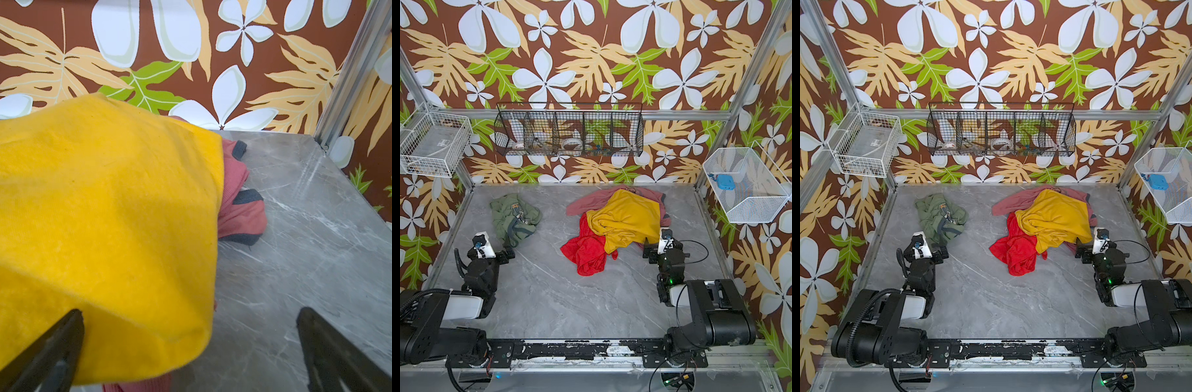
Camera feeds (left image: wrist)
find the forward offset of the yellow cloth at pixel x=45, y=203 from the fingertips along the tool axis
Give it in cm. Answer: 2.1
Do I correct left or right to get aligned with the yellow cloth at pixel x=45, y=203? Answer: left
